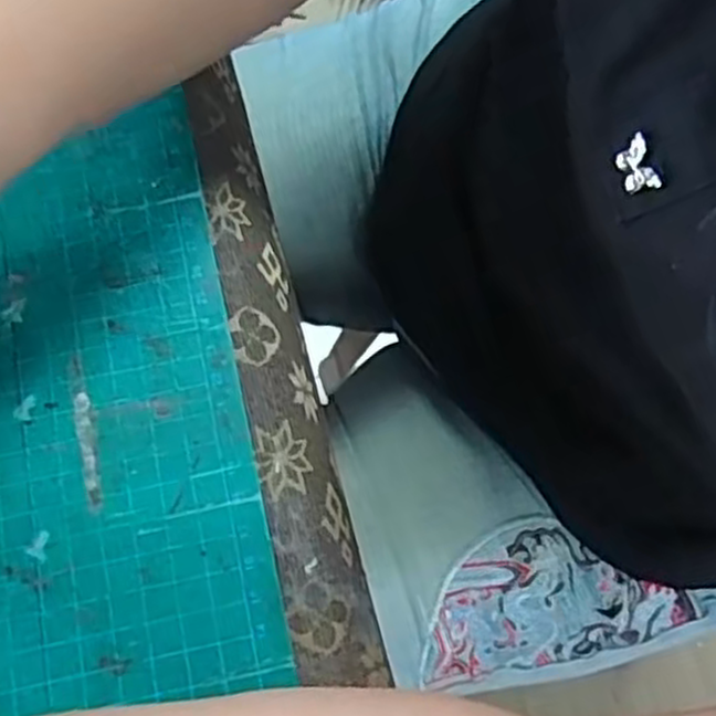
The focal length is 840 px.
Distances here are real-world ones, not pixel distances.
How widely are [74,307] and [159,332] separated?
3.0 cm

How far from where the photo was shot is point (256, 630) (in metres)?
0.252

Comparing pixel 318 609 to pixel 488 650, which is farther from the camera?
pixel 488 650

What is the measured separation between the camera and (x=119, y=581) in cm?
25.1

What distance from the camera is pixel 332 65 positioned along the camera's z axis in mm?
468

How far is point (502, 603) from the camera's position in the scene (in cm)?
41.2

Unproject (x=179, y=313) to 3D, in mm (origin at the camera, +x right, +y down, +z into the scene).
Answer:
(-61, -15, 281)

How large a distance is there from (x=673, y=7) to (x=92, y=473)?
209 mm

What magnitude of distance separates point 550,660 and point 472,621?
52 millimetres

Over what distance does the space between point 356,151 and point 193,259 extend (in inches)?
8.03

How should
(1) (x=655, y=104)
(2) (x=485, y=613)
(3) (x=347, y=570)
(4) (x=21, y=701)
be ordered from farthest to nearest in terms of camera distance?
(2) (x=485, y=613), (3) (x=347, y=570), (4) (x=21, y=701), (1) (x=655, y=104)

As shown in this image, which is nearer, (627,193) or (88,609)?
(627,193)

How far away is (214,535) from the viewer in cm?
25.9

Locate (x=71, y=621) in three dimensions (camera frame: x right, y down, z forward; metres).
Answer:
(-0.085, 0.078, 0.247)

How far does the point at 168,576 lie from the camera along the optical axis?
0.253 metres

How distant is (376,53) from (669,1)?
285 mm

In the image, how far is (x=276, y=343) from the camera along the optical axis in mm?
289

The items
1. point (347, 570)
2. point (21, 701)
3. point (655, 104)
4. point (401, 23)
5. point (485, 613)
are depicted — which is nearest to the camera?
point (655, 104)

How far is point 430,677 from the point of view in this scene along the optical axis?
41.9 centimetres

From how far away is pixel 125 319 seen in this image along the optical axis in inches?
10.97

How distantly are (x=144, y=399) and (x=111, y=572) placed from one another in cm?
5.5

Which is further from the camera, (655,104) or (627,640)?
(627,640)

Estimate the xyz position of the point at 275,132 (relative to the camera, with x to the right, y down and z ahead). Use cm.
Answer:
(-4.7, -12.7, 46.2)
